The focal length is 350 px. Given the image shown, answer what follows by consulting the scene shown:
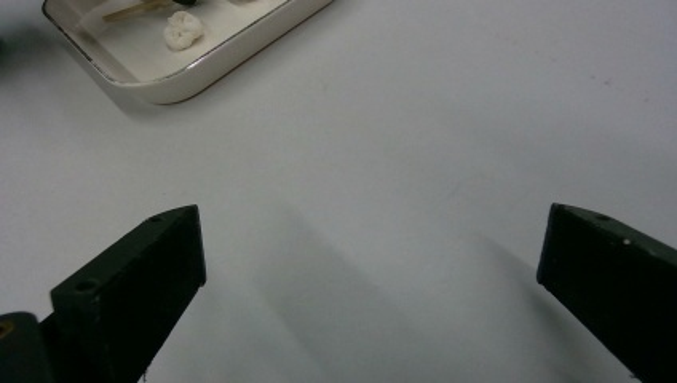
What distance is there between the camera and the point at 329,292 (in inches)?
4.28

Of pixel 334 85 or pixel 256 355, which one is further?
pixel 334 85

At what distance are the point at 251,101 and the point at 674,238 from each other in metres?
0.16

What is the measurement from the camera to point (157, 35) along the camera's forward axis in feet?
0.66

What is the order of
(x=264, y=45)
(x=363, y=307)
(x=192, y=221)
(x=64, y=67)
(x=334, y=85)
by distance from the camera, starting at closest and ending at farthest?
(x=192, y=221) → (x=363, y=307) → (x=334, y=85) → (x=264, y=45) → (x=64, y=67)

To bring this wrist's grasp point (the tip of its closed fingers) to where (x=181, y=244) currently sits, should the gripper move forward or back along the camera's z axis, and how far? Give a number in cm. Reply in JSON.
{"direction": "back", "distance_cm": 3.4}

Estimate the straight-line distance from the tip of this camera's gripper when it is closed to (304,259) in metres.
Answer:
0.03

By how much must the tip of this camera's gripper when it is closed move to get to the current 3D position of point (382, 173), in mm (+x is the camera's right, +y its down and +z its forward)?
(8, -13, 18)

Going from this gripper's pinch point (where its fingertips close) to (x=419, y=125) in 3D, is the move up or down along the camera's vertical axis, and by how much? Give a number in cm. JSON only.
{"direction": "up", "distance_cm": 3.3}

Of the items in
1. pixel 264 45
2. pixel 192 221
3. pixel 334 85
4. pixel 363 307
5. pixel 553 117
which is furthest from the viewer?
pixel 264 45

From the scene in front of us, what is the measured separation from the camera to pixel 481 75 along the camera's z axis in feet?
0.50

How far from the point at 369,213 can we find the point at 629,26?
0.491 feet

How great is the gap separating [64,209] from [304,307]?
112mm

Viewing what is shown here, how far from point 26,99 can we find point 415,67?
0.685 feet

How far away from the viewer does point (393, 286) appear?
0.351ft

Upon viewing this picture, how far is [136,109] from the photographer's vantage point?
0.562 ft

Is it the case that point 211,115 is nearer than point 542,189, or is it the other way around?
point 542,189

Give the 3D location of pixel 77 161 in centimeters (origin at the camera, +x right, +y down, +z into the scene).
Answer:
(-11.9, -1.3, 15.7)

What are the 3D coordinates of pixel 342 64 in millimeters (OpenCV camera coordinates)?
(2, -61, 168)

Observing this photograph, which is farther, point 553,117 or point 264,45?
point 264,45

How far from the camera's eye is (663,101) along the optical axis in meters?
0.13

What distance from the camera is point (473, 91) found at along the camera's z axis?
14.7 centimetres

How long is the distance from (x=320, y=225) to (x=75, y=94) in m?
0.16

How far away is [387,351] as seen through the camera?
0.10 metres

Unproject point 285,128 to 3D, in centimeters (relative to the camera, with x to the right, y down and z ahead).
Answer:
(-2.3, -2.7, 15.0)

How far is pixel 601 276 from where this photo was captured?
0.07 meters
